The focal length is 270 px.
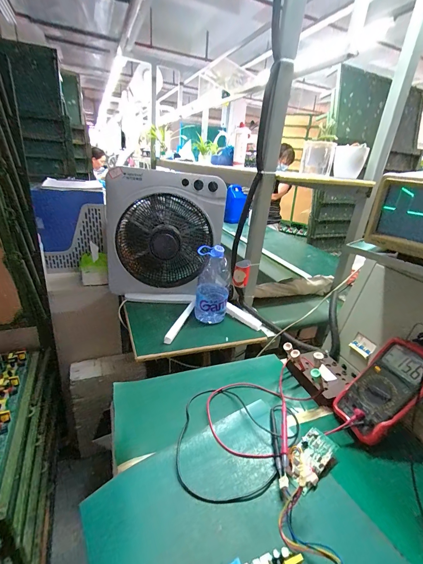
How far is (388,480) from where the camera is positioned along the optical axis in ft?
1.458

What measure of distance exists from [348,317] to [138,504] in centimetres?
59.0

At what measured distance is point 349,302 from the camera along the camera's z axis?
0.702m

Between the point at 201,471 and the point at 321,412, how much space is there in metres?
0.272

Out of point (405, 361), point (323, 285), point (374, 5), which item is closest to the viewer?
point (405, 361)

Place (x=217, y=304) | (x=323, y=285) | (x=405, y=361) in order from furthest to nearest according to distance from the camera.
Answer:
1. (x=323, y=285)
2. (x=217, y=304)
3. (x=405, y=361)

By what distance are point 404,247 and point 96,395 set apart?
1156mm

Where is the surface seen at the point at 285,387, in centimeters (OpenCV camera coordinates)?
(17.0, 24.3, 62.9)

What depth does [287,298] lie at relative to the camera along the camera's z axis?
3.695 feet

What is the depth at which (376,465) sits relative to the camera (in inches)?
18.43

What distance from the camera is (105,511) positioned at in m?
0.382

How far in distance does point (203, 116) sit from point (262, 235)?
6.103 ft

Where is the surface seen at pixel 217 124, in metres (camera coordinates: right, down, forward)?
(0.050, -1.392, 2.417)

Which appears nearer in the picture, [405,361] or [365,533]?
[365,533]

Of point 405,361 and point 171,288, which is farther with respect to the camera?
point 171,288

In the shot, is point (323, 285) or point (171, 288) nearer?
point (171, 288)

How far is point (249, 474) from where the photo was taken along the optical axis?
435 mm

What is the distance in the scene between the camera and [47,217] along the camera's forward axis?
1.102 metres

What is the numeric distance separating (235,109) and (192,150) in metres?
0.480

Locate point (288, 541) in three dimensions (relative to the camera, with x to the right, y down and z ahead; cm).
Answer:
(10.1, 34.2, 35.9)

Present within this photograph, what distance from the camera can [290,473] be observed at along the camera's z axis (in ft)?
1.425

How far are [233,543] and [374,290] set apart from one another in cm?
56.5

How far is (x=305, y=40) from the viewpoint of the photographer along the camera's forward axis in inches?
70.62
